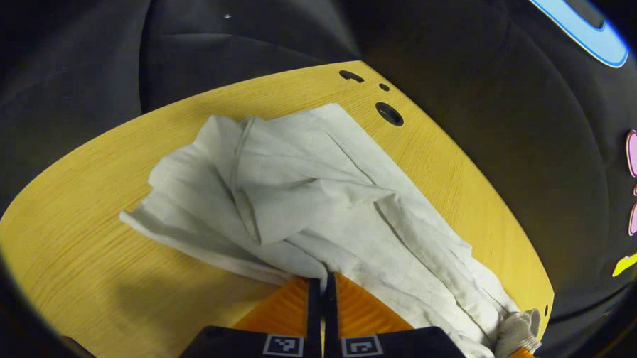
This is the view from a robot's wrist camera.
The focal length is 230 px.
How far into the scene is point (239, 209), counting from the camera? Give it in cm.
15.0 cm.
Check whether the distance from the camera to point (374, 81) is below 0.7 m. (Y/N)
Y.
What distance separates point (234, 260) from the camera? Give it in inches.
5.3 in.
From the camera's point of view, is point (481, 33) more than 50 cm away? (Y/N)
N.
